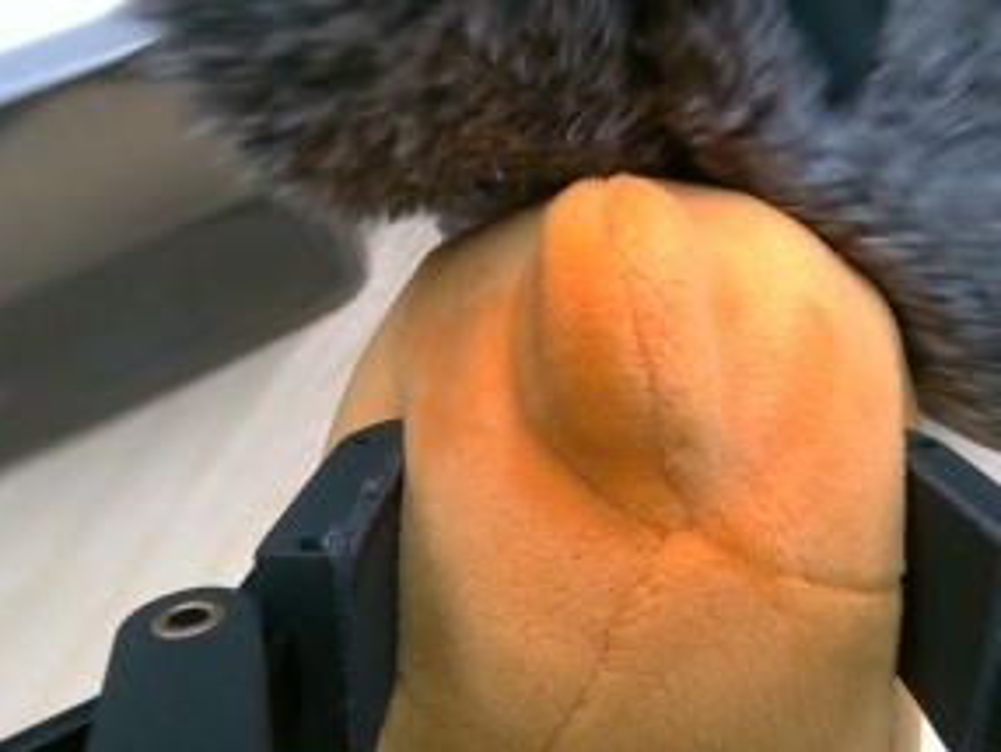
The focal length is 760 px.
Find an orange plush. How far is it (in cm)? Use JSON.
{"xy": [631, 362], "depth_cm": 6.9}
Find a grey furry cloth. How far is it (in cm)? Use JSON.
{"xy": [985, 176], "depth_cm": 10.2}
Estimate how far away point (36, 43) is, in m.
0.193
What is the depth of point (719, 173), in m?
0.080
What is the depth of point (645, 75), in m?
0.088
